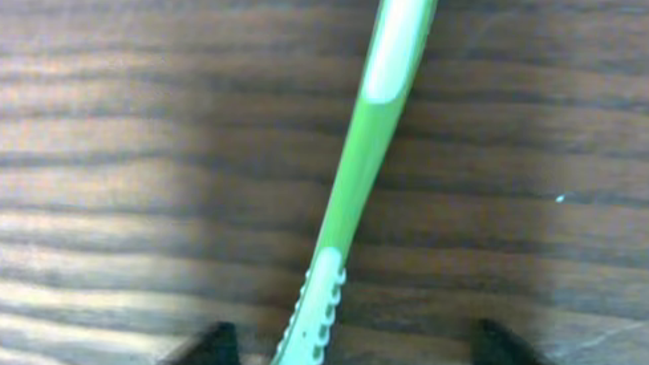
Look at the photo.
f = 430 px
### What's the distance from my viewpoint to the spot at pixel 428,52? Measure in mm. Just the number.
93

### Range to the spot at pixel 615,136? Measure in mm. Just the number.
88

### Estimate depth: the spot at pixel 247,92. Measure in mm. Just the number.
101

### Along the viewing direction, how far away is the spot at pixel 198,332? Measure in mm. Just the number.
108

